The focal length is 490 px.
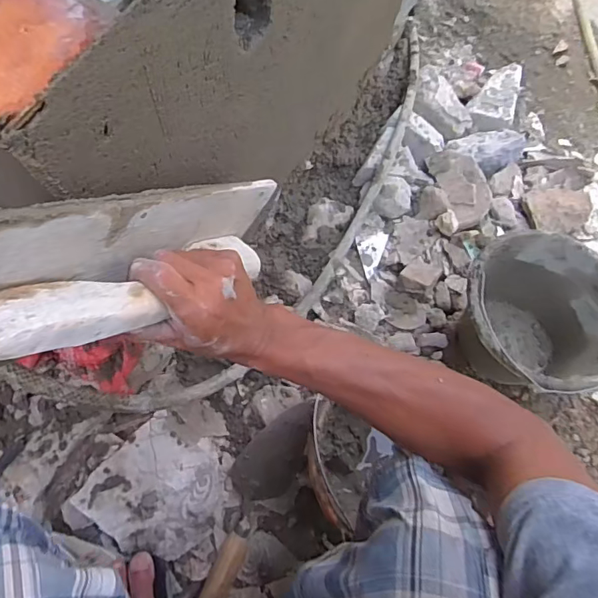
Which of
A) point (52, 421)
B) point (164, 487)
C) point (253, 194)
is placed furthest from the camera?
point (164, 487)

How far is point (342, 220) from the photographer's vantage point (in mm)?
951

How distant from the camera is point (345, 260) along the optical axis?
934 millimetres

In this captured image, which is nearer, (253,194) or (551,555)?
(551,555)

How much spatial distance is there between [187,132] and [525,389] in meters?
0.714

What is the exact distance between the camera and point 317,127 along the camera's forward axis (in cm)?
83.4

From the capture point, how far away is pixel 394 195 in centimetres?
94.3

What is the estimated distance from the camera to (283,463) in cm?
71.5

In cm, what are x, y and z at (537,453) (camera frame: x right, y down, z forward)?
(18.3, 11.7, 40.0)

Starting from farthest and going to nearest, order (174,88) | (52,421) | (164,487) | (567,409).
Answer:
(567,409), (164,487), (52,421), (174,88)

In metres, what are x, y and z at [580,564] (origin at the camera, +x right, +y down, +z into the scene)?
(0.163, 0.153, 0.310)

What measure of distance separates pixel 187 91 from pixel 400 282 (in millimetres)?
627

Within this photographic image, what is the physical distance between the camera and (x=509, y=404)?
0.431 m

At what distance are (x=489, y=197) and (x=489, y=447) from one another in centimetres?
68.4

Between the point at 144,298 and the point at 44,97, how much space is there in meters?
0.150

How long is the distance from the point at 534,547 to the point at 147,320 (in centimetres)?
29.8

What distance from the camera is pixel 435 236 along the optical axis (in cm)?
96.0

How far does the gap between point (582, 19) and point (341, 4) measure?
3.275ft

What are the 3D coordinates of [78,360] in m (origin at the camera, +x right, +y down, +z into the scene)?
(-0.271, 0.073, 0.586)

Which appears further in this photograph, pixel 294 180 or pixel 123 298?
pixel 294 180

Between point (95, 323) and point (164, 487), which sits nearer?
point (95, 323)

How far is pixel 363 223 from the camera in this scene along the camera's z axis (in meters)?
0.961

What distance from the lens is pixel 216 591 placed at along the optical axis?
668mm
